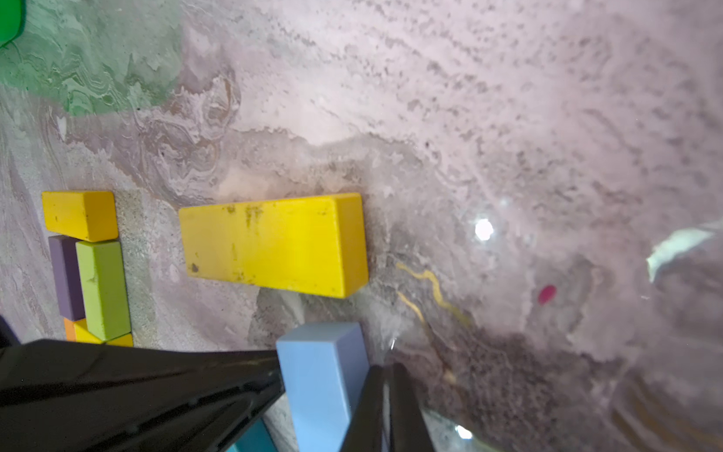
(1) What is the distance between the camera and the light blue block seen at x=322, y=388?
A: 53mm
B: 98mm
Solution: B
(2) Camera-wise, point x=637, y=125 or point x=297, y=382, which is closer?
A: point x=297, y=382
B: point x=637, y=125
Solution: B
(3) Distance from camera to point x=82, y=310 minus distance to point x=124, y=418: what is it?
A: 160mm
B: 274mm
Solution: A
